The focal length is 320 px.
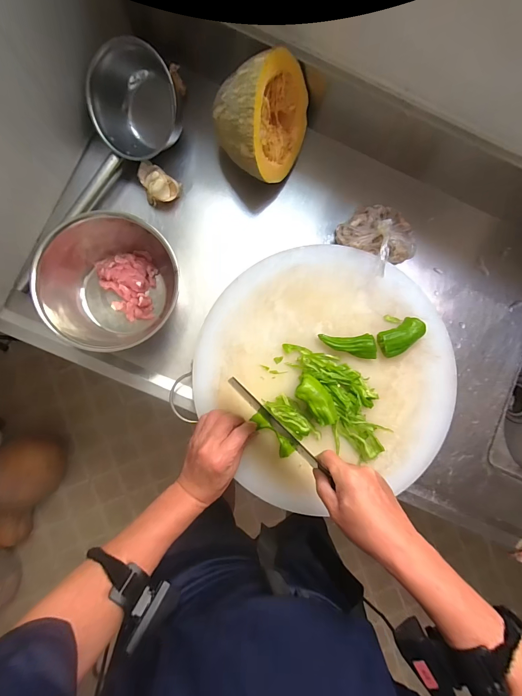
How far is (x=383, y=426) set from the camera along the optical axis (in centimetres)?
50.1

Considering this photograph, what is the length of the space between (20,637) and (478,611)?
40.4 centimetres

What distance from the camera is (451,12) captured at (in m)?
0.621

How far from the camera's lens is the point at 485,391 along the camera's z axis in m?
0.547

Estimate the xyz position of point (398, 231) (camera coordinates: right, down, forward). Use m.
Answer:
(0.228, -0.193, 0.531)

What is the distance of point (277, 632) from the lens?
27.6 cm

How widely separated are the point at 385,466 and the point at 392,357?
0.551ft

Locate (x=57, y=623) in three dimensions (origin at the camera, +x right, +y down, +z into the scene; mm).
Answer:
(-185, 250, 292)

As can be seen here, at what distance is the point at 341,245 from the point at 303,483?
37.4 cm

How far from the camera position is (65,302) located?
47.9 centimetres

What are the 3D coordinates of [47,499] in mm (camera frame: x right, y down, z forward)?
(-773, 550, 1164)

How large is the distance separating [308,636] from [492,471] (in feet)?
1.447

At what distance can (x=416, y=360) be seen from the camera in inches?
20.22

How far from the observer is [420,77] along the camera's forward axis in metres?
0.575

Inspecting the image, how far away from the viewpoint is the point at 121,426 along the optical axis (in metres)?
1.244

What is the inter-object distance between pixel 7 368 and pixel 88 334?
0.988 m

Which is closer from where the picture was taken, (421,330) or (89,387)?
(421,330)

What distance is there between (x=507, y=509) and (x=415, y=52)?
2.730ft

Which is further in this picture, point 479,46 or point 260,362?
point 479,46

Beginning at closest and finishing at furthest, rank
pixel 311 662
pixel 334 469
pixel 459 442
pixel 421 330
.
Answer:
pixel 311 662
pixel 334 469
pixel 421 330
pixel 459 442

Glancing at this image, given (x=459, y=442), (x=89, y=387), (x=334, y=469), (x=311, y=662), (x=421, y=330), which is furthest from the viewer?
(x=89, y=387)

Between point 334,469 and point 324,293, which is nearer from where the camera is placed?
point 334,469

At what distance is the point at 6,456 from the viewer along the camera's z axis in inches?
38.45
